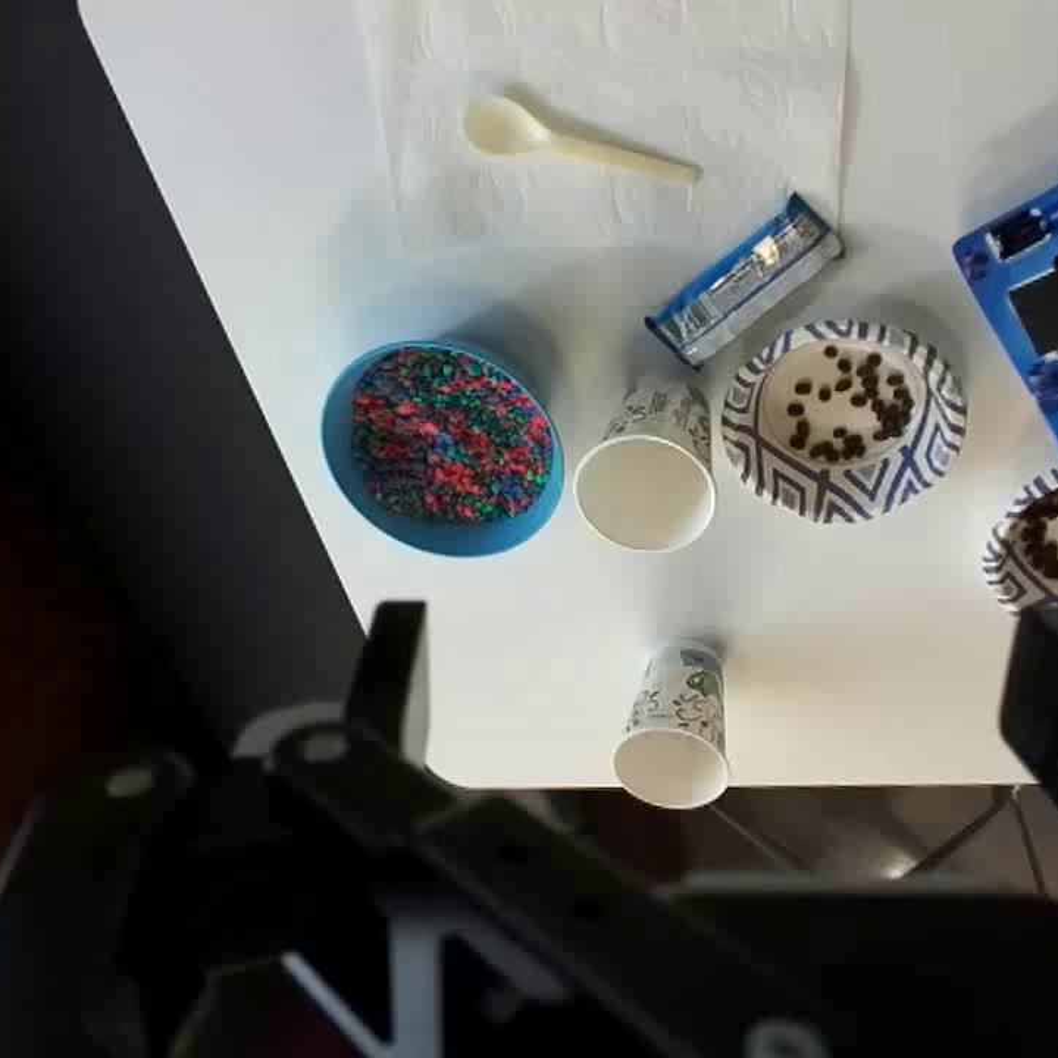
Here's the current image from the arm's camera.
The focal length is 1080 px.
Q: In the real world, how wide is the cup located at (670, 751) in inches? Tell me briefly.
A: I'd say 2.9 inches.
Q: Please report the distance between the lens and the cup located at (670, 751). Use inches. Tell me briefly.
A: The camera is 33.2 inches from the cup located at (670, 751).
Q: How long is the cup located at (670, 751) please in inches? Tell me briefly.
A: Around 4.9 inches, longest side.
